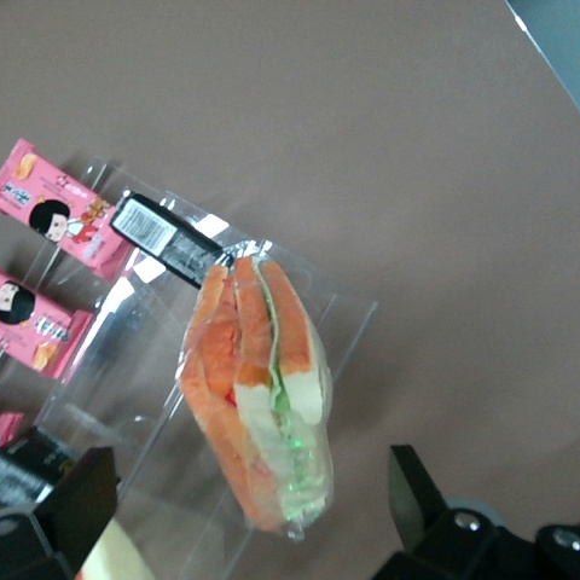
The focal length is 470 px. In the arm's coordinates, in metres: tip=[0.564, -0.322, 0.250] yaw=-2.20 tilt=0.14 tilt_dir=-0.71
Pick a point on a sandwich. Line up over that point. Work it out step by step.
Sandwich: pixel (255, 386)
Going straight down, the gripper lands at: (260, 428)
Error right in the image ≈ 0.000 m
Error up in the image ≈ 0.021 m
Image right, in the arm's axes = (cos(yaw), sin(yaw)) = (cos(-2.20), sin(-2.20)) = (-0.589, -0.808)
Image up, in the arm's axes = (-sin(yaw), cos(yaw)) = (0.808, -0.589)
Move = error right * image right + error up * image up = 0.000 * (-0.589, -0.808) + 0.021 * (0.808, -0.589) = (0.017, -0.012) m
Target = tip + move = (0.564, -0.322) + (0.017, -0.012) = (0.581, -0.334) m
Length of the move = sqrt(0.017^2 + (-0.012)^2) = 0.021 m
Already lined up (within 0.02 m)? 0.021 >= 0.02, so no
